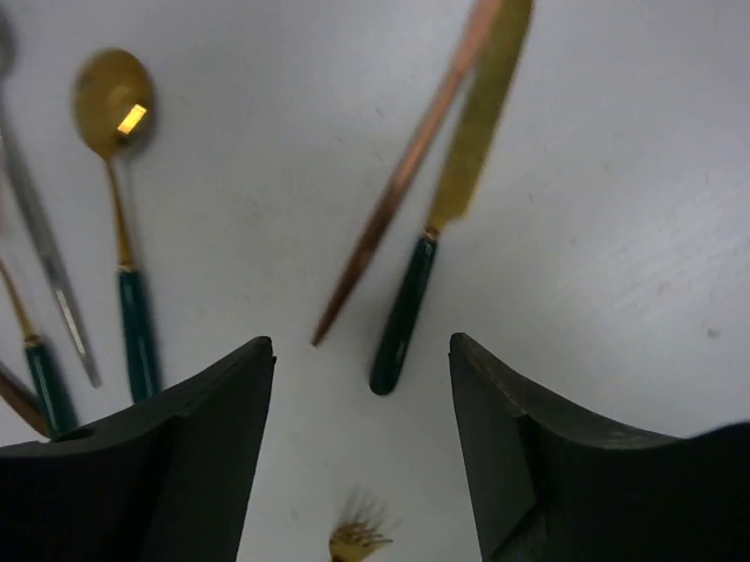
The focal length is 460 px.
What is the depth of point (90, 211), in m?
0.225
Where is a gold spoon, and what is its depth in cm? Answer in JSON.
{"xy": [114, 105], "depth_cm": 20.3}
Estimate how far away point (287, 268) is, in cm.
21.7
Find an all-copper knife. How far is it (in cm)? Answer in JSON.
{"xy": [381, 219], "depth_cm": 20.2}
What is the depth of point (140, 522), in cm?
6.6
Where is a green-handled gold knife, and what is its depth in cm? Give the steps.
Position in the image: (404, 316)
Edge pixels: (438, 191), (470, 202)
Span in the image = √((470 - 438)² + (202 - 191)²) = 34 px
Physical span ≈ 1.4 cm
Depth = focal length · physical span / span in the image = 460 · 1.4 / 34 = 18.9 cm
